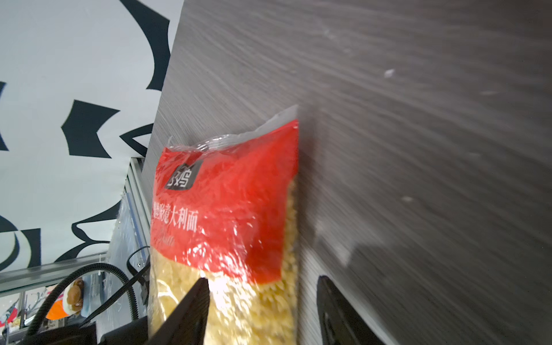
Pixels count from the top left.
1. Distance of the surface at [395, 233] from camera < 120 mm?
yep
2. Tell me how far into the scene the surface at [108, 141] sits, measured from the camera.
363 mm
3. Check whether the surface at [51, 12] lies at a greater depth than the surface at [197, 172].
yep
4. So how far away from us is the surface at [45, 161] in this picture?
326 mm
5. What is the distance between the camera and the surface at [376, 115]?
95 mm
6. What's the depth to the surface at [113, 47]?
296 mm
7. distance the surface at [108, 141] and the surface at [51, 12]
180 mm
